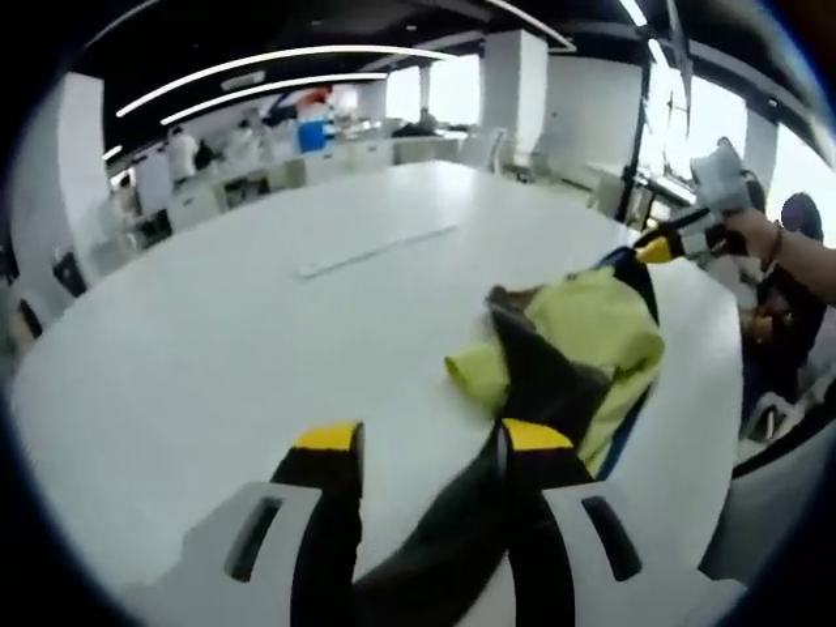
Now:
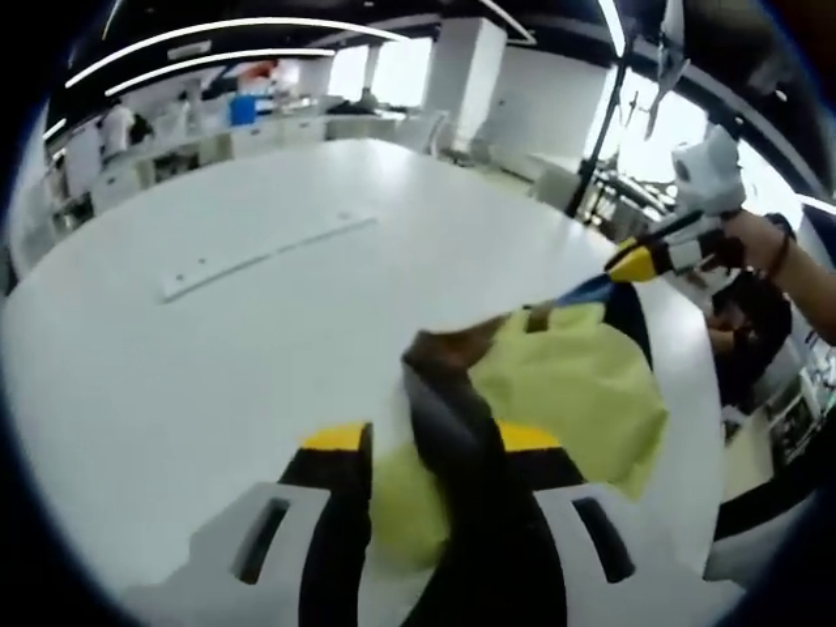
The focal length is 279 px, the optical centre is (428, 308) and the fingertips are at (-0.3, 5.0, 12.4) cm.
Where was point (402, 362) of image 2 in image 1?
[485, 301]
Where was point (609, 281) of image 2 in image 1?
[621, 252]
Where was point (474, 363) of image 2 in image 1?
[527, 305]
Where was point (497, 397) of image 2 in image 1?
[540, 321]
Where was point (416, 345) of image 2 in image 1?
[492, 296]
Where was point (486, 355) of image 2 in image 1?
[537, 300]
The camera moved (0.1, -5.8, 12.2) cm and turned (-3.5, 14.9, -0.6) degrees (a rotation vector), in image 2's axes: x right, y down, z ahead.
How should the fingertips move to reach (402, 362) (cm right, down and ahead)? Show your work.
Match in image 1: (485, 301)
Lens distortion: small
With the camera's turn undone = (485, 301) rotated by (3.5, -14.9, 0.6) degrees = (412, 284)
Disparity in y = 284 - 362 = -78 px
Pixels from centre = 284 - 308 = -24 px
Depth = (focal length * move down - pixels from centre * move ahead) / disparity = (279 * (-5.8) - (-24) * 12.2) / (-78) = (-1618.2 - (-292.8)) / (-78) = -1325.4 / (-78) = 17.0 cm
Right of the camera = (x - centre x) * depth / focal length = (402 - 428) * 17.0 / 279 = -1.6 cm
Down from the camera = (y - centre y) * depth / focal length = (362 - 308) * 17.0 / 279 = 3.3 cm
Offset = (right, down, depth) - fingertips = (-1.6, 3.3, 17.0) - (-0.3, 5.0, 12.4) = (-1.3, -1.7, 4.6) cm
Between the fingers? no
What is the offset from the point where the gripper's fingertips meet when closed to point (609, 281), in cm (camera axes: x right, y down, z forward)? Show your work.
Match in image 1: (621, 252)
Lens distortion: too large to triangulate
Estimated depth ≈ 22.6 cm
Right of the camera ≈ 17.4 cm
Down from the camera ≈ -2.6 cm
Offset = (right, down, depth) - fingertips = (17.4, -2.6, 22.6) - (-0.3, 5.0, 12.4) = (17.7, -7.6, 10.2) cm
Between the fingers? no
